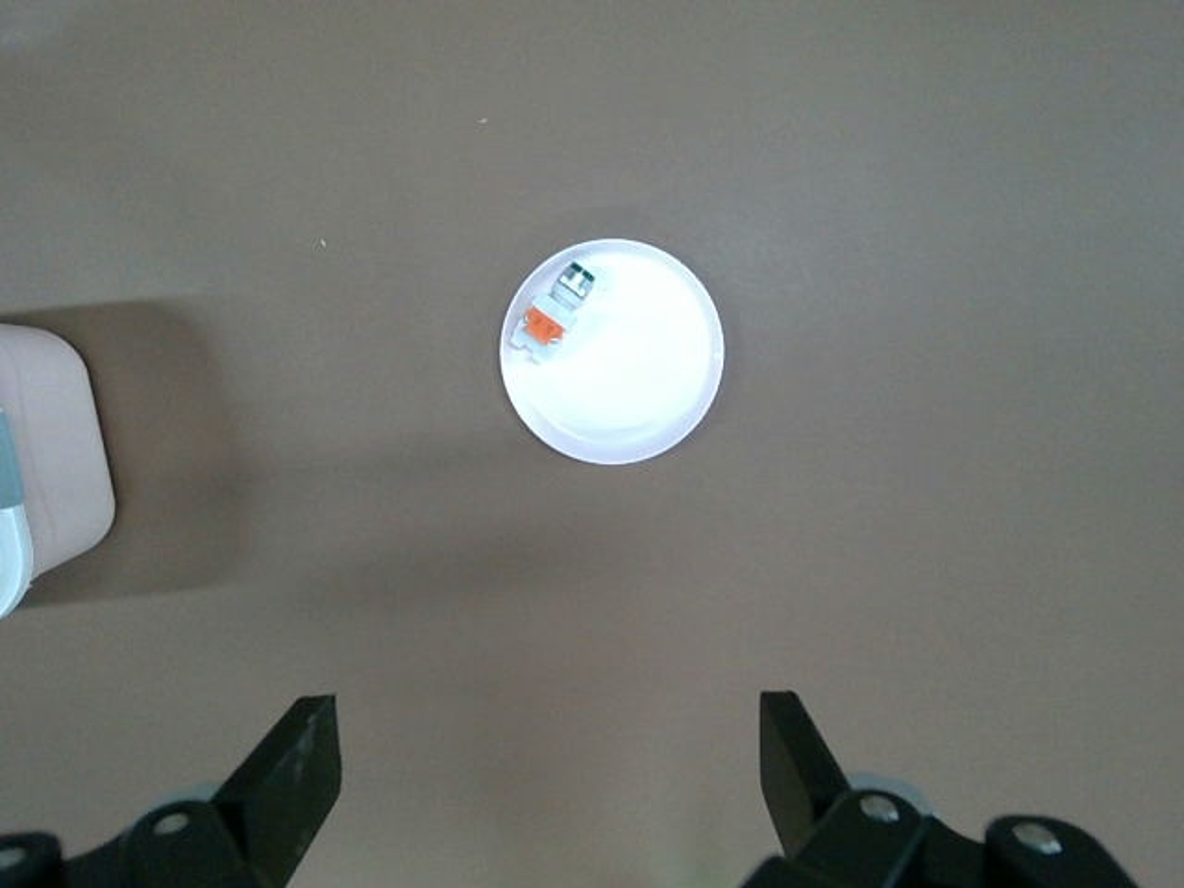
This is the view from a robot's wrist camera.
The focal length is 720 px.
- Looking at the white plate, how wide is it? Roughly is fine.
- 19cm
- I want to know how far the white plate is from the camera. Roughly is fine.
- 61cm
